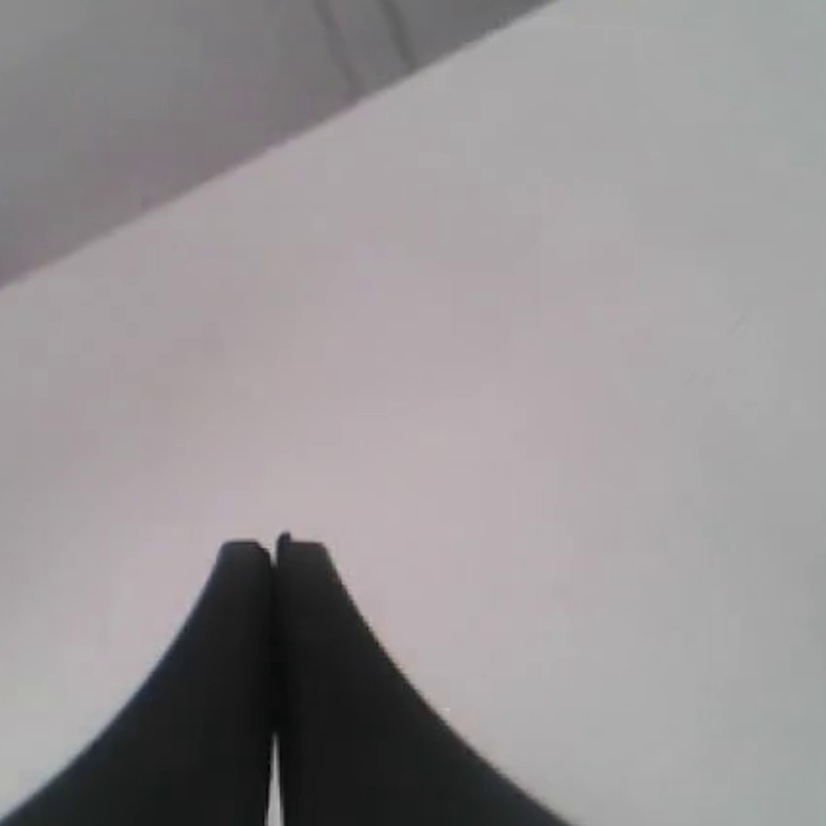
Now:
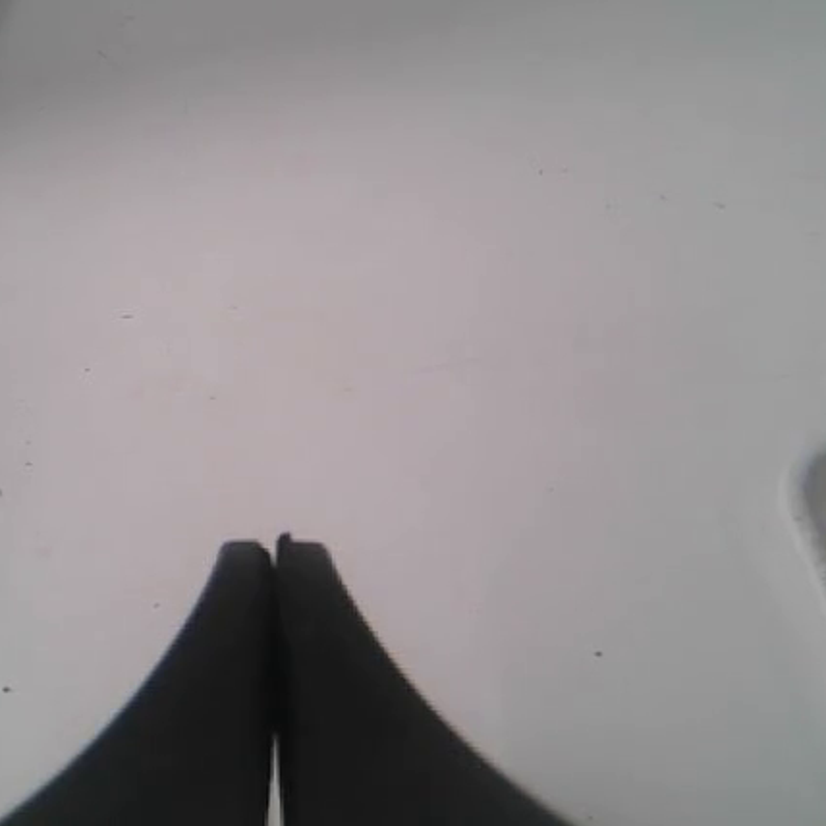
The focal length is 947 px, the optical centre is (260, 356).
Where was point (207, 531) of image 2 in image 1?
out of view
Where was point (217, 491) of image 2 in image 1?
out of view
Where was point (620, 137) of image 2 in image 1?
[441, 494]
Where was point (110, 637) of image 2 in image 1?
out of view
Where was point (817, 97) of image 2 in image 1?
[606, 372]
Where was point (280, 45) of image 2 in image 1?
[80, 439]
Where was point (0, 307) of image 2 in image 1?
out of view
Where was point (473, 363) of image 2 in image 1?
out of view
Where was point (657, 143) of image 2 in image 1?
[478, 494]
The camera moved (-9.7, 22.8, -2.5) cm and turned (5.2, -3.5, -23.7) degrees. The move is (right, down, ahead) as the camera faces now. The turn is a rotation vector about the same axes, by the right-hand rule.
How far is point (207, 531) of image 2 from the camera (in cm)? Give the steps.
In image 1: out of view, so can't triangulate
Estimated depth ≈ 29.7 cm
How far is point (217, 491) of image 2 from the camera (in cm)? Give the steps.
In image 1: out of view, so can't triangulate
Estimated depth ≈ 30.7 cm
